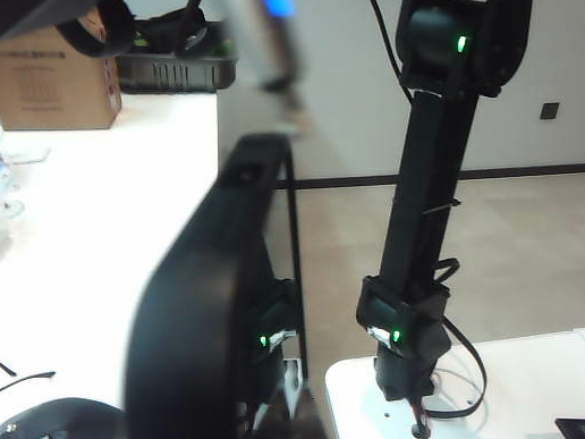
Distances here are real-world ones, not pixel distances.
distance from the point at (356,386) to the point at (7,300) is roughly 464 millimeters
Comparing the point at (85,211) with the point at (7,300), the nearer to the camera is the point at (7,300).
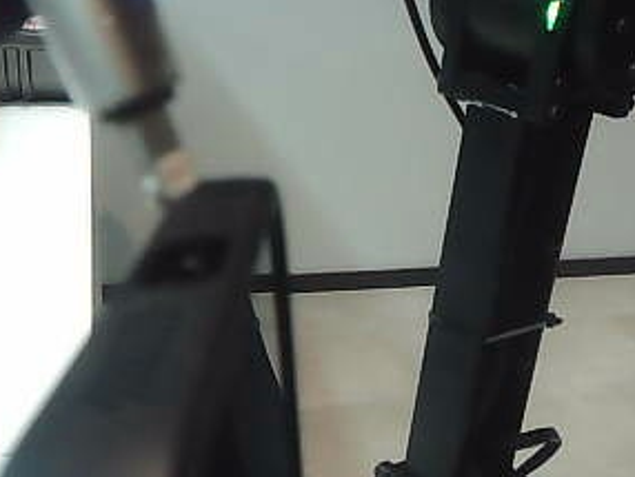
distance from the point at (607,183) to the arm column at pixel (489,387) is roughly 2249 millimeters
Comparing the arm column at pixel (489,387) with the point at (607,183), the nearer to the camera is the arm column at pixel (489,387).
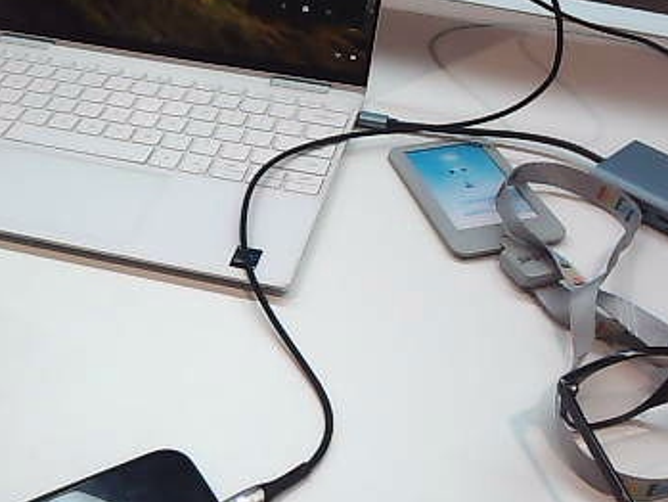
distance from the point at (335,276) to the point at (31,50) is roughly 312 millimeters
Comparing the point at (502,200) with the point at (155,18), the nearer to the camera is the point at (502,200).
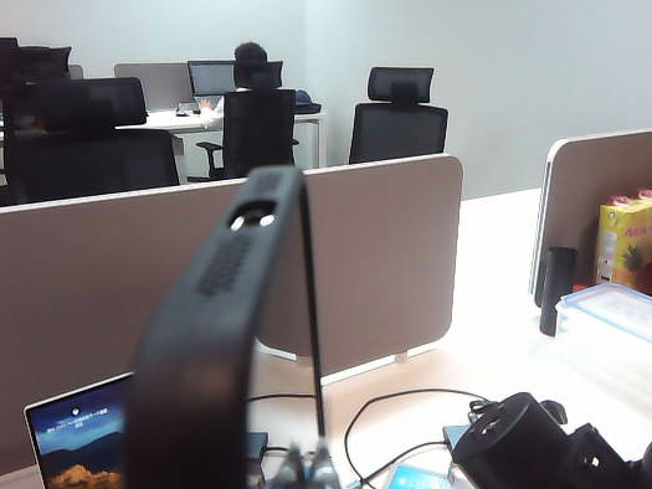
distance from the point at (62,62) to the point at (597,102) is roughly 2750 millimeters
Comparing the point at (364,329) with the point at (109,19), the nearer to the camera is the point at (364,329).
